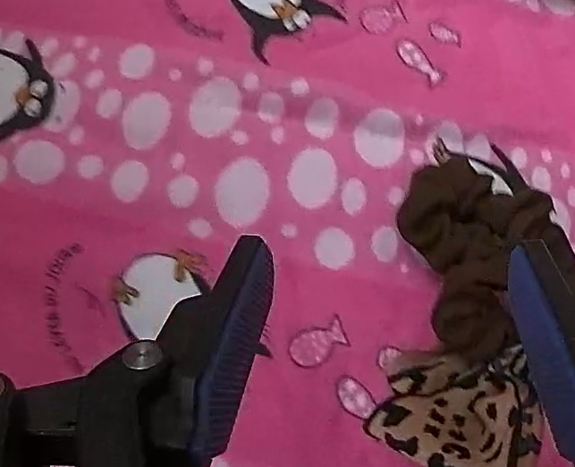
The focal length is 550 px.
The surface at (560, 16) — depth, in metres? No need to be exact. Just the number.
0.22
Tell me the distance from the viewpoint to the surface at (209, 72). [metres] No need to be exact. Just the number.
0.20
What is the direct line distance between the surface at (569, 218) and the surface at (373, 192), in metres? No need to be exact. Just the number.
0.08
